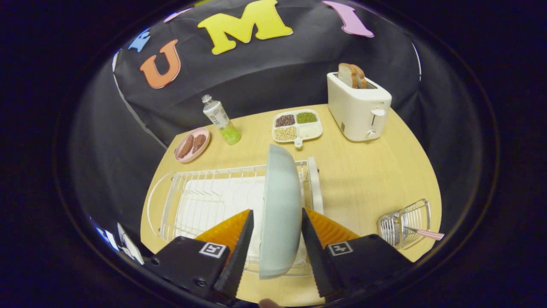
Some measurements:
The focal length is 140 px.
Question: depth check: the divided tray at (297, 125) vs the toaster at (359, 109), which is farther
A: the divided tray
B: the toaster
Answer: A

Question: The surface at (247, 89) is less than 30 centimetres from camera, true?
A: No
B: Yes
Answer: A

Question: The tilted bottle at (221, 119) is how far from the camera?
A: 21.3 centimetres
B: 36.7 centimetres
Answer: B

Question: Which object lies further away from the lens, the pink dish at (192, 144) or the wooden table at (367, 170)?
A: the wooden table
B: the pink dish
Answer: B

Question: how far apart the tilted bottle at (221, 119) and the divided tray at (297, 125)
A: 14.7 centimetres
B: 5.5 centimetres
C: 9.0 centimetres
D: 24.0 centimetres
Answer: D

Question: Next, the distance between the toaster at (359, 109) and the pink dish at (192, 144).
A: 61.2 centimetres
B: 32.4 centimetres
C: 9.1 centimetres
D: 17.2 centimetres
Answer: A

Question: Compare the depth of the surface at (233, 160) and the surface at (226, 217). Which is farther?
A: the surface at (233, 160)
B: the surface at (226, 217)
Answer: A

